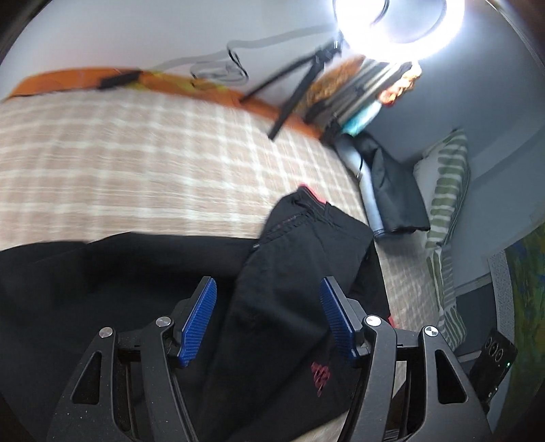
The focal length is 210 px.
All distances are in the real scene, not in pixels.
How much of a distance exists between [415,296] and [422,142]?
1.811 ft

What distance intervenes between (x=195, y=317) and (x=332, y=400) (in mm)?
171

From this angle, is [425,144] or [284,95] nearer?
[284,95]

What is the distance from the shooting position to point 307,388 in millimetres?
151

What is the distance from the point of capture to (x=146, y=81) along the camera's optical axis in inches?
8.24

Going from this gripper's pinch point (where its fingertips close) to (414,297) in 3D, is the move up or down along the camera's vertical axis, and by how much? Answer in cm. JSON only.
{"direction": "down", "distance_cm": 14.1}

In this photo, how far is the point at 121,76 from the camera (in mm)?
169

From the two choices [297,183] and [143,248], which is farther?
[297,183]

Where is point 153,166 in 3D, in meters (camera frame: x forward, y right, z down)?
(0.179, -0.115, -0.059)

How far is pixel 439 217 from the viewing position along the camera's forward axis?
0.591 m

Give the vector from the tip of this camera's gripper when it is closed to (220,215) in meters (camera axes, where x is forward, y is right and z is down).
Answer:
(0.072, -0.047, -0.045)

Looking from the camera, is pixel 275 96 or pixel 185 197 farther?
pixel 275 96

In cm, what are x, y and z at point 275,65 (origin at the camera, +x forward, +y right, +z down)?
(26.2, 0.9, -25.7)

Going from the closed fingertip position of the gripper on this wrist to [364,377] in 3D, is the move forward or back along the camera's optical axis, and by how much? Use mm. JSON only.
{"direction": "back", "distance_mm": 83}

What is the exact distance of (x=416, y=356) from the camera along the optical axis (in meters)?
0.054

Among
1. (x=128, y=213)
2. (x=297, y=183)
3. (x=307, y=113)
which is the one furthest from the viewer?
(x=307, y=113)

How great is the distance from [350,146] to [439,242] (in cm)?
54.0

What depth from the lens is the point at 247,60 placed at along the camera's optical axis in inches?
9.65

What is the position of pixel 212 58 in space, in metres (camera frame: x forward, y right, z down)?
(0.229, -0.084, -0.249)

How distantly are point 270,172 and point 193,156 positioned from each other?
10.5 cm

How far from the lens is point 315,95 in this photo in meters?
0.367

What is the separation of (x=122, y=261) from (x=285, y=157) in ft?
0.870

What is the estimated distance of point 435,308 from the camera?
0.506 metres

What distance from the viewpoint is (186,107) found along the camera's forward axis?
0.774ft

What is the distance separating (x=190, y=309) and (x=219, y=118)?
263 millimetres

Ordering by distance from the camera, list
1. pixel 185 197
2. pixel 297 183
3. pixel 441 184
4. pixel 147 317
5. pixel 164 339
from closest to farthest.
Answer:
pixel 164 339 < pixel 147 317 < pixel 185 197 < pixel 297 183 < pixel 441 184

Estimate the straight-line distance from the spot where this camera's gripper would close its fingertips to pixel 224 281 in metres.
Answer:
0.051
